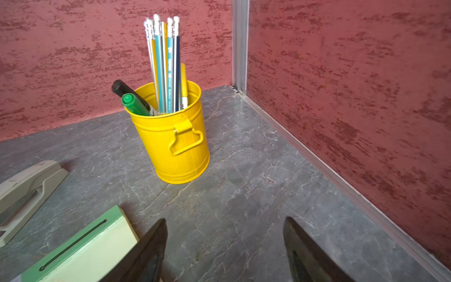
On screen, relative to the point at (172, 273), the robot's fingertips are higher.
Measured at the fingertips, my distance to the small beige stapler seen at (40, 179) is 29.1 cm.
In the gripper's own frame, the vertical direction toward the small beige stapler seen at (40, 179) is down.
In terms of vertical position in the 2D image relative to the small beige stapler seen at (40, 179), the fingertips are further down.
